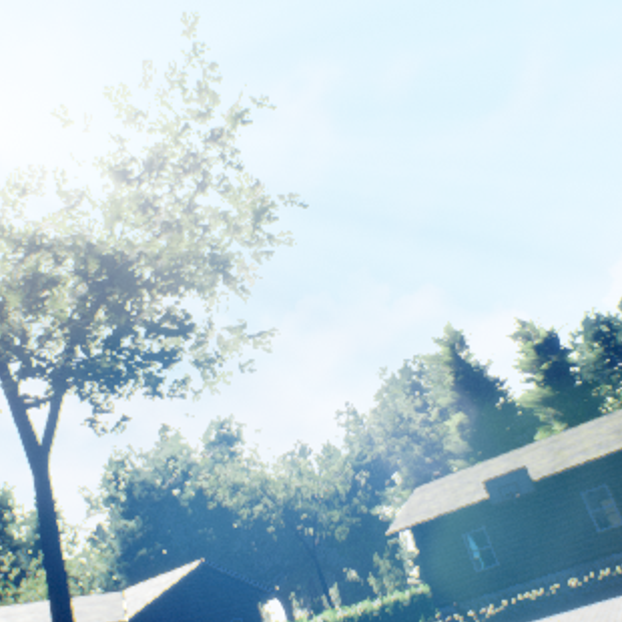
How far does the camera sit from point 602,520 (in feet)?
106

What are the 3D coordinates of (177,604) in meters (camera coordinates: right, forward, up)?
(-6.52, 30.42, -14.49)

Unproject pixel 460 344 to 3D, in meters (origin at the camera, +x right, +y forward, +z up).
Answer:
(14.88, 63.54, -3.61)

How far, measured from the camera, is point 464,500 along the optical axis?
84.1ft

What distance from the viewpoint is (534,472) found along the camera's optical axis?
2507 centimetres

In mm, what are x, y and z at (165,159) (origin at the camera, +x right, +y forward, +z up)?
(-4704, 21326, 4783)

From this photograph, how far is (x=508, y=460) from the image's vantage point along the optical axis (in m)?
29.2

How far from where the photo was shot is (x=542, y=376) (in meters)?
61.4

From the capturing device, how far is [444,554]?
26.0m

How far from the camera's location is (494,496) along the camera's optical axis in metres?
24.2

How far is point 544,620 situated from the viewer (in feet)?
62.3

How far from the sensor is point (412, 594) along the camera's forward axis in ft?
137
